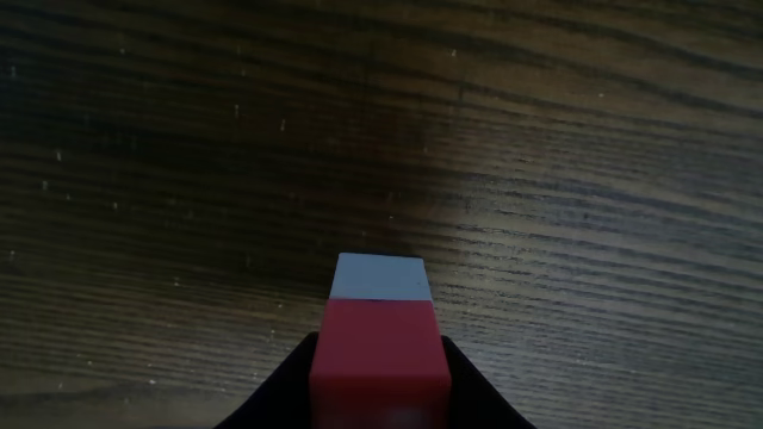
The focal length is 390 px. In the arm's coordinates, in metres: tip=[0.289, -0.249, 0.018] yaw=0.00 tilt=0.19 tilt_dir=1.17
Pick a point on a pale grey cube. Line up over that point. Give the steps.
Pale grey cube: pixel (382, 278)
Spot straight below the gripper: (373, 301)
Error right in the image ~ 0.002 m
Error up in the image ~ 0.016 m
Image right, in the arm's axes = (cos(yaw), sin(yaw)) = (cos(0.00), sin(0.00)) = (1.000, 0.000)
Image up, in the arm's axes = (-sin(yaw), cos(yaw)) = (0.000, 1.000)
Move = error right * image right + error up * image up = 0.002 * (1.000, 0.000) + 0.016 * (0.000, 1.000) = (0.002, 0.016) m
Target = tip + move = (0.289, -0.249) + (0.002, 0.016) = (0.291, -0.233) m
Distance to move = sqrt(0.002**2 + 0.016**2) = 0.016 m
Lined up before the move (within 0.02 m)? 0.016 < 0.02, so yes
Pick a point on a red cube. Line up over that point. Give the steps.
Red cube: pixel (379, 346)
Spot straight below the gripper: (373, 301)
Error right in the image ~ 0.001 m
Error up in the image ~ 0.014 m (measured parallel to the ground, though from here the point appears below the landing spot)
Image right, in the arm's axes = (cos(yaw), sin(yaw)) = (cos(0.00), sin(0.00)) = (1.000, 0.000)
Image up, in the arm's axes = (-sin(yaw), cos(yaw)) = (0.000, 1.000)
Move = error right * image right + error up * image up = 0.001 * (1.000, 0.000) + 0.014 * (0.000, 1.000) = (0.001, 0.014) m
Target = tip + move = (0.289, -0.249) + (0.001, 0.014) = (0.290, -0.235) m
Distance to move = sqrt(0.001**2 + 0.014**2) = 0.014 m
Lined up before the move (within 0.02 m)? 0.014 < 0.02, so yes
